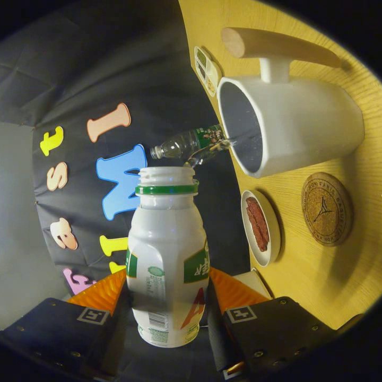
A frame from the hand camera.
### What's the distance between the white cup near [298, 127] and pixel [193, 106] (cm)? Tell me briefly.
Estimated: 80.2 centimeters.

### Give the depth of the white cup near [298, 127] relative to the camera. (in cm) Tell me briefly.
It's roughly 6.5 centimeters from the lens.

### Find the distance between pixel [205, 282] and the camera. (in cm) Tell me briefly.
10.1 centimeters.

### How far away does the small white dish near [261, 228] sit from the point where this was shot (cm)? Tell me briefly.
Around 33.2 centimeters.

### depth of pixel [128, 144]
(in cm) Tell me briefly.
It's 79.0 centimeters away.

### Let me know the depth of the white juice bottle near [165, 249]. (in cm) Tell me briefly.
The camera is 8.9 centimeters from the white juice bottle near [165, 249].

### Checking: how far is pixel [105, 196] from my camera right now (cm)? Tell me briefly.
81.3 centimeters.

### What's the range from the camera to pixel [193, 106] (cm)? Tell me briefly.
Roughly 74.2 centimeters from the viewpoint.

